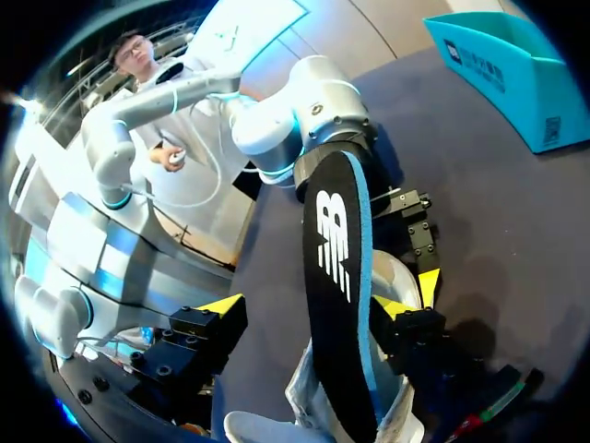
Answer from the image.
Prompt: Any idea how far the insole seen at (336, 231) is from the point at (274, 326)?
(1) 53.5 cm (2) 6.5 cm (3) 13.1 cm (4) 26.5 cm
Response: (4)

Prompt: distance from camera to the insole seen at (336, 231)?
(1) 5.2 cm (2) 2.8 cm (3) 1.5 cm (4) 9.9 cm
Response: (4)

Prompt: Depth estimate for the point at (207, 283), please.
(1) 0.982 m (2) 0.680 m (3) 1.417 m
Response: (2)

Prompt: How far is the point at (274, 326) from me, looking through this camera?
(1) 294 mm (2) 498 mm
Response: (1)

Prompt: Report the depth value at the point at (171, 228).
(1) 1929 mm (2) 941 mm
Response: (2)

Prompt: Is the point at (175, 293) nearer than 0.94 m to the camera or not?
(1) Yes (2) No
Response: (1)

